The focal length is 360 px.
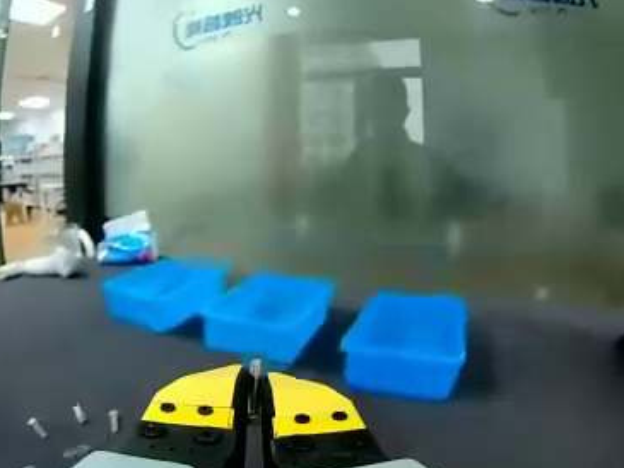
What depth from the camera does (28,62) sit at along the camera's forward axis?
1079mm

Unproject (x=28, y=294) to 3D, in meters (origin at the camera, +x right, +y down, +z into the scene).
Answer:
(-0.481, 0.120, 0.480)

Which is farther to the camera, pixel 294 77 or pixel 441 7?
pixel 294 77

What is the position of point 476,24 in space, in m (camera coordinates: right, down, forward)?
(0.286, -0.332, 0.484)

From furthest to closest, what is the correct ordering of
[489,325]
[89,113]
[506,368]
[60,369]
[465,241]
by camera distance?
[89,113] > [465,241] > [489,325] > [506,368] > [60,369]

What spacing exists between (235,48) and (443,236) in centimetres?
53.5

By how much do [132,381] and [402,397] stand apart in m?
0.27

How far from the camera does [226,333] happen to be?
1.297 ft

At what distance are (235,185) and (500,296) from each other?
0.54 metres

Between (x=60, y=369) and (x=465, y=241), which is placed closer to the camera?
(x=60, y=369)

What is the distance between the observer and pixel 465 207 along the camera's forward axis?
21.79 inches

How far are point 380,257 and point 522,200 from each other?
262mm

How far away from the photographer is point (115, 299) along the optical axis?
0.45m

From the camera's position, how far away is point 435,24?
51.0 centimetres

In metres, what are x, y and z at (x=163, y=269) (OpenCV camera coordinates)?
(-0.244, 0.062, 0.564)

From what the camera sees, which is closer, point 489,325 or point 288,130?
point 489,325

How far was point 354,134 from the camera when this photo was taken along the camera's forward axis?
60.2cm

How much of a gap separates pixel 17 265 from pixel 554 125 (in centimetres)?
101.8

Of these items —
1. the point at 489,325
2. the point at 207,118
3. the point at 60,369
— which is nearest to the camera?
the point at 60,369

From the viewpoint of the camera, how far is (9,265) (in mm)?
540

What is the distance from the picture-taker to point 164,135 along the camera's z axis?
75.9 centimetres

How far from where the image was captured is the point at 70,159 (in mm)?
828

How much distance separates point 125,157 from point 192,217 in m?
0.27
